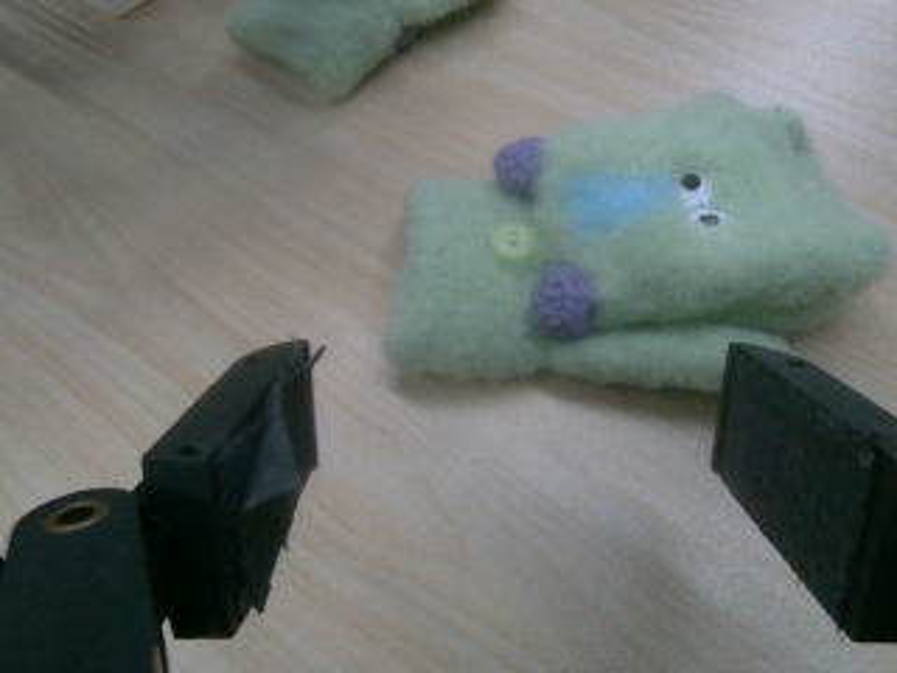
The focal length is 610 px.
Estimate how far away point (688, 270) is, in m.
0.13
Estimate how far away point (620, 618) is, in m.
0.12
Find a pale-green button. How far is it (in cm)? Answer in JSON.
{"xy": [514, 242], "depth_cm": 14.9}
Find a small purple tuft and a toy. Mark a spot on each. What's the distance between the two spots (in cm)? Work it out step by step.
Small purple tuft: pixel (564, 293), depth: about 13.6 cm
Toy: pixel (660, 239), depth: about 13.4 cm
Offset across the image: about 2.4 cm
Depth offset = 13.6 - 13.4 = 0.2 cm
Total distance = sqrt(offset across the image^2 + depth offset^2) = sqrt(2.4^2 + 0.2^2) = 2.4 cm
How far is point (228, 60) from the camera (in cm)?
22.6
